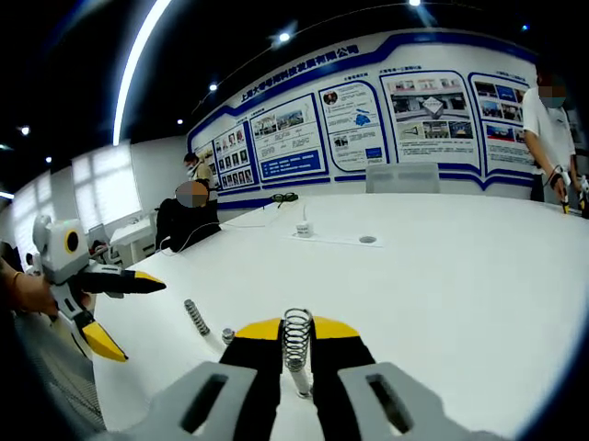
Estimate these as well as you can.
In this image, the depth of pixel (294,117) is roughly 225.1 centimeters.
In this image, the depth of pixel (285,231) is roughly 60.2 centimeters.
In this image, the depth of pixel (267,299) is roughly 28.8 centimeters.
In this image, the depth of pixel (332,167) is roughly 225.4 centimeters.
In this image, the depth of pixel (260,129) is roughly 262.3 centimeters.
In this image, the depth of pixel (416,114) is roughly 143.9 centimeters.
